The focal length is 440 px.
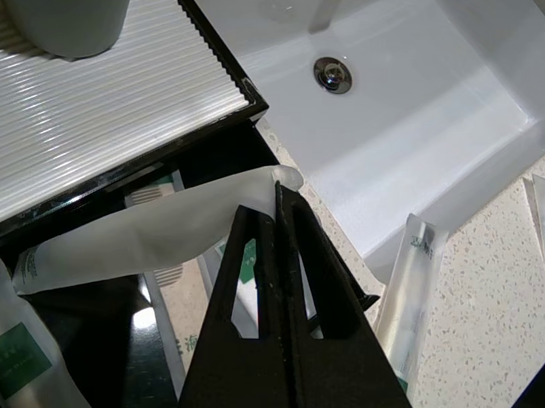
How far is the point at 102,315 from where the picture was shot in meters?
0.240

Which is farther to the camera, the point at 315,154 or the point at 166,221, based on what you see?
the point at 315,154

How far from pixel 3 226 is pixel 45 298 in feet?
0.174

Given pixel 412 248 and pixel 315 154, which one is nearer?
pixel 412 248

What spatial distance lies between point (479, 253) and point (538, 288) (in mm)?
67

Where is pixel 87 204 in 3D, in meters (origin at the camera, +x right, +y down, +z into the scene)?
(-0.095, 0.000, 0.219)

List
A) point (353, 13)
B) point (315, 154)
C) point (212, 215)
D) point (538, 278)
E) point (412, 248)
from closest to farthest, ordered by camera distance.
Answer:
point (212, 215), point (412, 248), point (538, 278), point (315, 154), point (353, 13)

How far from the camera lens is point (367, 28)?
0.600 m

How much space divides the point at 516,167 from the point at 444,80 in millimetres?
188

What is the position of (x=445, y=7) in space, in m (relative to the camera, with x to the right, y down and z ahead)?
(0.252, -0.288, 0.685)

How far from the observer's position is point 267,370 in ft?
0.257

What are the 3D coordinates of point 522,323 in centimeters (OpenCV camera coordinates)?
(21.0, 10.1, 38.5)

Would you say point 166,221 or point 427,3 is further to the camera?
point 427,3

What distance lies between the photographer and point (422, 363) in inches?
13.08

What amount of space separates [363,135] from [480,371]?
296 mm

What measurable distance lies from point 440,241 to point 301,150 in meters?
0.191

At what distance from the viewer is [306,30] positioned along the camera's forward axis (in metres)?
0.555

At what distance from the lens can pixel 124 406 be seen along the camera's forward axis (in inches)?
9.07

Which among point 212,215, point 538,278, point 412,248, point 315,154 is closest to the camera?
point 212,215

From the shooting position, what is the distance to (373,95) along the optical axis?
0.575 m

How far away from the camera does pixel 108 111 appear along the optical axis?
239 mm

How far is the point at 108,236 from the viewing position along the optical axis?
0.562 ft

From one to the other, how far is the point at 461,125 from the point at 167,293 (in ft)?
1.695
